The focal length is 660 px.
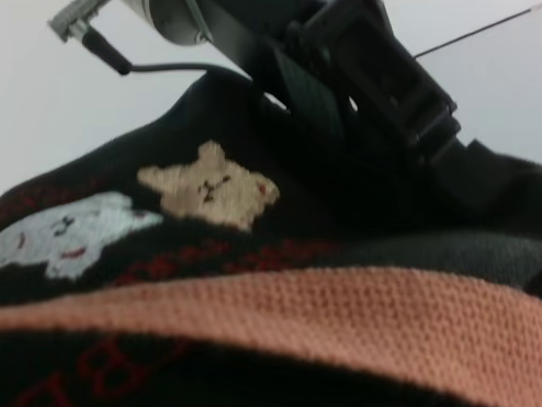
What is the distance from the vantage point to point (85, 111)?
763mm

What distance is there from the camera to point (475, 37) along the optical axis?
31.78 inches

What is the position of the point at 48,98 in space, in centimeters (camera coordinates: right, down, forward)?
(-24.7, -11.7, 74.1)

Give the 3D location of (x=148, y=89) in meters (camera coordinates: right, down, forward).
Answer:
(-0.143, -0.134, 0.776)

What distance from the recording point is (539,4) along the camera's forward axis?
2.724ft

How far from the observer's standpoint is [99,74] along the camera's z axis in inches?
29.45

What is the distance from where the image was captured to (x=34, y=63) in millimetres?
715

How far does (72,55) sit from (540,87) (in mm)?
524

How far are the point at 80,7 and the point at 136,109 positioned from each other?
0.56m

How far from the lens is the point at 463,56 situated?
79.9 centimetres

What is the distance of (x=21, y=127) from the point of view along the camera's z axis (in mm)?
744

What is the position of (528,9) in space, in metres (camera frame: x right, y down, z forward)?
(0.316, -0.239, 0.824)

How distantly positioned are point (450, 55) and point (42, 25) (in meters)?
0.47

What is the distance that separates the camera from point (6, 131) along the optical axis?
74.0 centimetres

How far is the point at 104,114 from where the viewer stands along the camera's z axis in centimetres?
77.3
